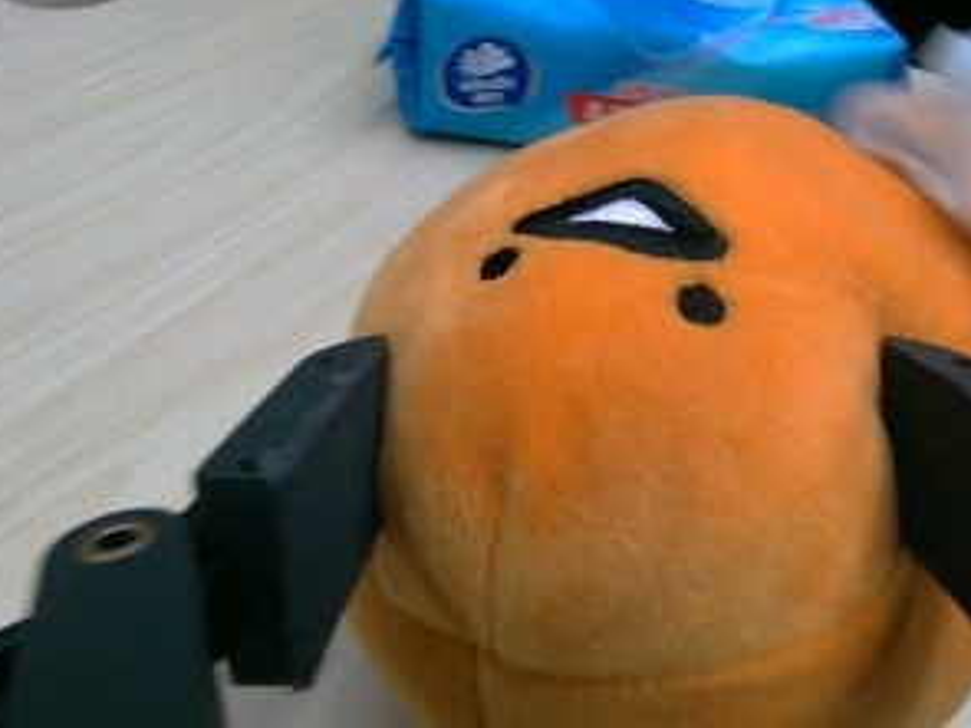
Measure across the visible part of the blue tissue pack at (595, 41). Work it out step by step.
Real size ≈ 19.3 cm
Endpoints: (390, 41), (903, 41)
Size in pixels = 903 - 390 = 513 px
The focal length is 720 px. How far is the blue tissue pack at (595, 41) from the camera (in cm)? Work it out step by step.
Distance = focal length · real size / size in pixels = 720 · 19.3 / 513 = 27.1 cm
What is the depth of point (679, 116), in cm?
10.5
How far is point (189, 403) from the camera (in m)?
0.182
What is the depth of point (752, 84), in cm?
26.5
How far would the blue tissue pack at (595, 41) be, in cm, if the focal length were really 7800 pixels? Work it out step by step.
Distance = focal length · real size / size in pixels = 7800 · 19.3 / 513 = 293.5 cm
